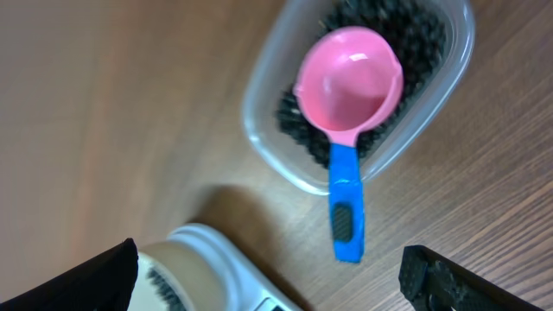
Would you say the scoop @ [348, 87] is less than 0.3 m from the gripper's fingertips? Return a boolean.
true
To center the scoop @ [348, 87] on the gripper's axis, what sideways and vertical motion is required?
right: 0.060 m / up: 0.027 m
